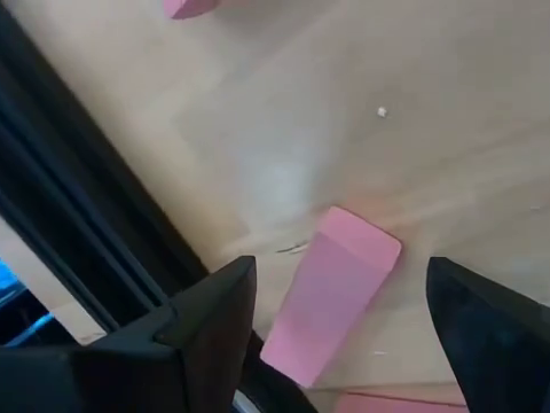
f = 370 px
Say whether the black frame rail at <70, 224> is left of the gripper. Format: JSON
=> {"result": true}
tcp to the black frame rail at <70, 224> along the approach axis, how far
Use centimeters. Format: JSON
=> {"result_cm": 5.9}
